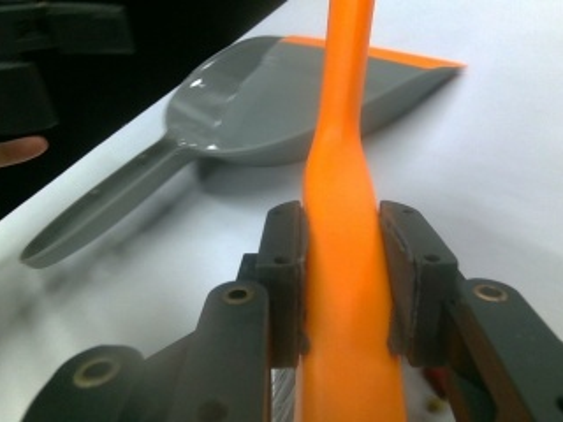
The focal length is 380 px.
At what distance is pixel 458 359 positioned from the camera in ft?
0.224

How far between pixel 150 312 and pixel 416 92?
182mm

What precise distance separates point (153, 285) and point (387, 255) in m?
0.158

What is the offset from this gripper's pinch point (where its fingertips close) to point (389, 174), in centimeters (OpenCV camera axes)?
(3.8, -2.4, 7.7)

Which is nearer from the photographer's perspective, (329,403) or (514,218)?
(329,403)

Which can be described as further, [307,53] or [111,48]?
[307,53]

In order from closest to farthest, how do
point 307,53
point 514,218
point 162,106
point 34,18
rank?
point 514,218 < point 34,18 < point 307,53 < point 162,106

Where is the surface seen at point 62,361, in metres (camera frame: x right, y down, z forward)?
(-0.114, 0.078, 0.206)

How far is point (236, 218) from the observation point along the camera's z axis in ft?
0.715

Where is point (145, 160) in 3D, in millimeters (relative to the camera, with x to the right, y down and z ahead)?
(-80, -30, 230)

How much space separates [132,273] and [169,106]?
11.4 centimetres

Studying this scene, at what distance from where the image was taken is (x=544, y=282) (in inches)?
4.93

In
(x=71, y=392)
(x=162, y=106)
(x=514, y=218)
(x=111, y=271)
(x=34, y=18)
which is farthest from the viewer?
(x=162, y=106)

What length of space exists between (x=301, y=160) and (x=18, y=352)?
0.196 meters

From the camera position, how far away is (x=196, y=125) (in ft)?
0.845

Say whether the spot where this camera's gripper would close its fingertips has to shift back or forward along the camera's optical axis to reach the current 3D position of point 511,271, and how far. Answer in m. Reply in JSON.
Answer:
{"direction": "forward", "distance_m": 0.021}

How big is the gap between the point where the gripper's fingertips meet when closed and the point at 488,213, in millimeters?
80

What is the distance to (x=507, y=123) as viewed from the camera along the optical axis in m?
0.176

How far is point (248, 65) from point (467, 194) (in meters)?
0.227

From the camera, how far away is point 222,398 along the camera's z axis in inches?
1.89

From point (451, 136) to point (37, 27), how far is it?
21.5 cm

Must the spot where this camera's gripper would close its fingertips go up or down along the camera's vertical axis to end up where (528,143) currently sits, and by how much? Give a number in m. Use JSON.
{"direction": "up", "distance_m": 0.037}

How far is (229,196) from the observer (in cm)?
23.4

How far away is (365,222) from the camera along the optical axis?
0.299 ft

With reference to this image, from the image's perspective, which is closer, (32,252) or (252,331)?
(252,331)

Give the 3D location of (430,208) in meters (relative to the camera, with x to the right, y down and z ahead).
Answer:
(0.066, -0.001, 0.165)

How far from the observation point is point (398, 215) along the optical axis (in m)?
0.093
